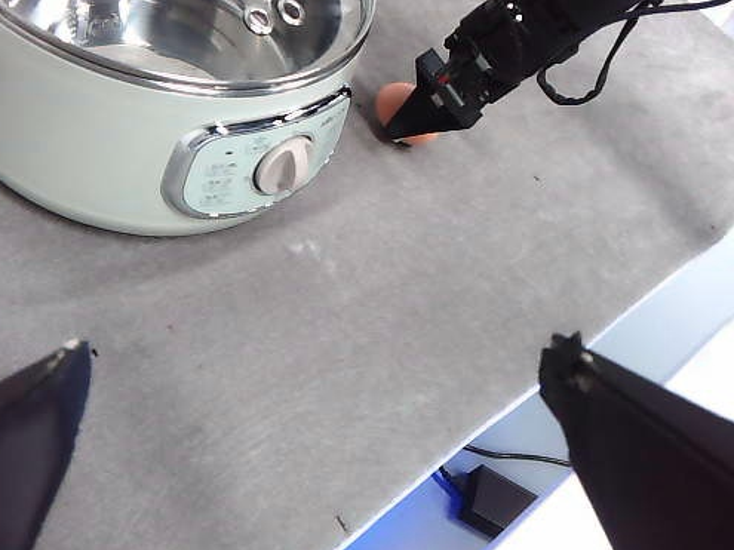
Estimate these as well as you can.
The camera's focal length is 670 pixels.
> Getting the knob at (x=283, y=171) to the lid at (x=162, y=12) means moving it which way on screen, right or left?
[A] left
[B] right
A
> In comparison with the knob at (x=283, y=171), is the pot at (x=146, y=37) positioned left or right in the photo?
[A] left
[B] right
A
> Is the knob at (x=283, y=171) narrow enough for the fingers, given they open to 8 cm?
[A] No
[B] Yes
B
> Direction in the image for moving the lid at (x=162, y=12) to the knob at (x=283, y=171)? Pick up or down.
[A] up
[B] down
B
> The knob at (x=283, y=171) is the goal: which vertical direction on screen gets the pot at (x=146, y=37) there?
[A] up
[B] down
B
